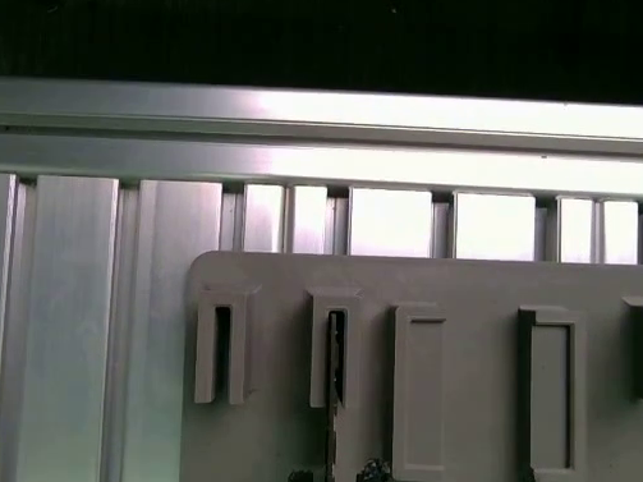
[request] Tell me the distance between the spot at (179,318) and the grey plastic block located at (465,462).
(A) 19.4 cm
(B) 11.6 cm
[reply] (B) 11.6 cm
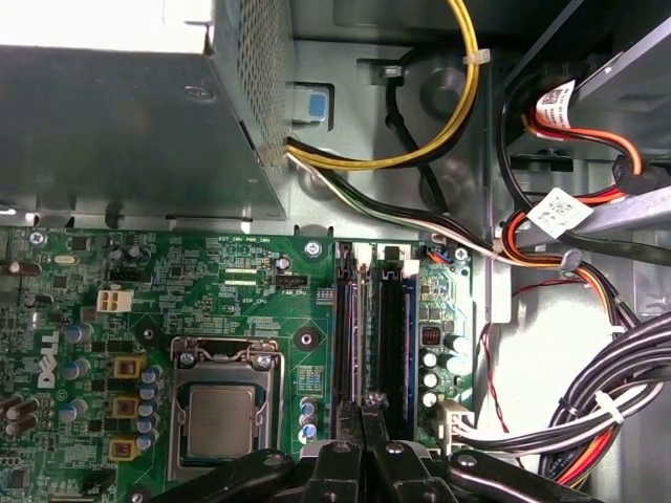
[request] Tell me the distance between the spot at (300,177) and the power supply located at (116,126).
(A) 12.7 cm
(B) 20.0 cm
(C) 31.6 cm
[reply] (A) 12.7 cm
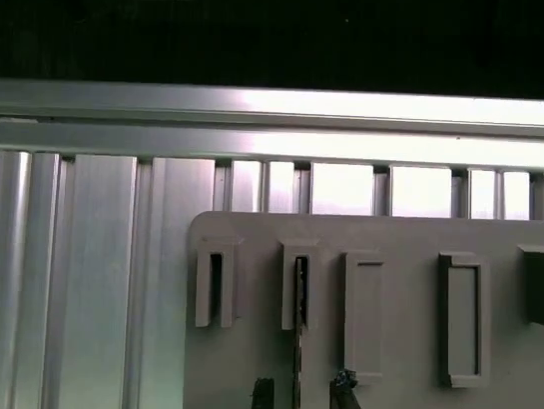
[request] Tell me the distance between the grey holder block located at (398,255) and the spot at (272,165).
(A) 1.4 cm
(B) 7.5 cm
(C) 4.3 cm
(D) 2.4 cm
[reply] (B) 7.5 cm
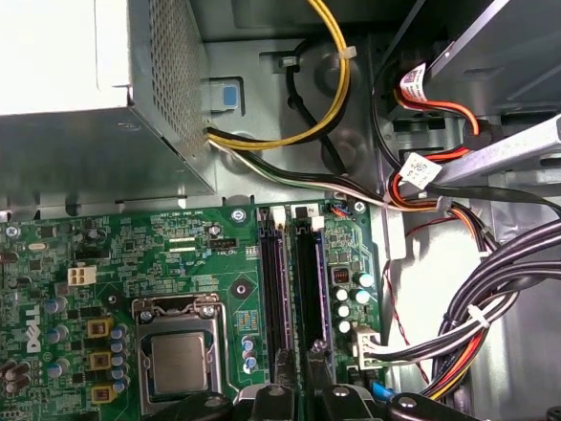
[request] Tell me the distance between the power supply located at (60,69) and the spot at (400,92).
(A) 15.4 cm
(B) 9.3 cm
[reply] (A) 15.4 cm
